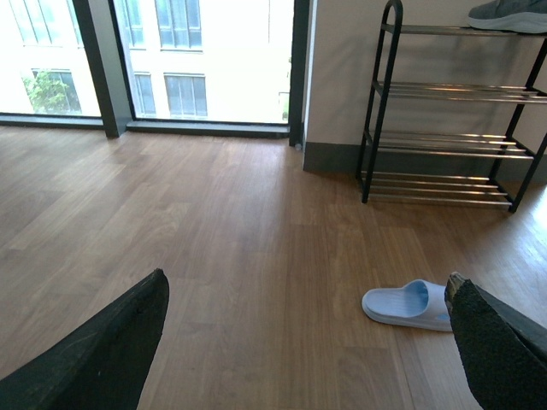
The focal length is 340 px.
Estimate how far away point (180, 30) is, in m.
1.562
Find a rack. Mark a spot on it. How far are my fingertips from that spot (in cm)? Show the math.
Where the fingertips would meet: at (303, 281), depth ≈ 10.2 cm
Rack: at (483, 190), depth ≈ 119.3 cm
Forward = object depth - fingertip depth = 119.3 - 10.2 = 109.1 cm
Right of the fingertips ≈ 73.2 cm
Down from the fingertips ≈ -9.2 cm
Total distance = √(forward² + right² + down²) = √(109.1² + 73.2² + (-9.2)²) = 131.7 cm
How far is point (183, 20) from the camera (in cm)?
154.0
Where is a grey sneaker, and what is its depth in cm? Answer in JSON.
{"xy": [521, 16], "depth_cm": 85.8}
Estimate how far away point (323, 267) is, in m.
0.846
